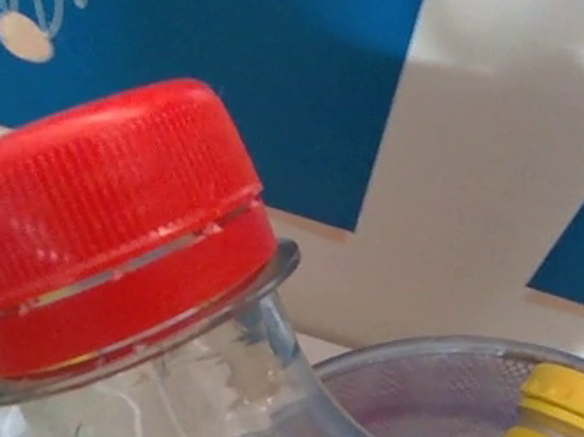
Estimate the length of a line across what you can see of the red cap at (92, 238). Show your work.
Actual span ≈ 2.0 cm
Endpoints: (45, 120), (132, 336)
Span in pixels = √((132 − 45)² + (336 − 120)²) = 233 px
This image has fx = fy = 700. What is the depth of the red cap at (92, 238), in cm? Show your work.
Distance from the camera = focal length × actual span / span in pixels = 700 × 2.0 / 233 = 6.0 cm
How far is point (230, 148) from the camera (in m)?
0.069
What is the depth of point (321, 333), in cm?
59.5
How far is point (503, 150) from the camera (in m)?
0.389
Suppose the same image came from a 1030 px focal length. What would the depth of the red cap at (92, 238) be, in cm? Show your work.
Distance from the camera = focal length × actual span / span in pixels = 1030 × 2.0 / 233 = 8.8 cm
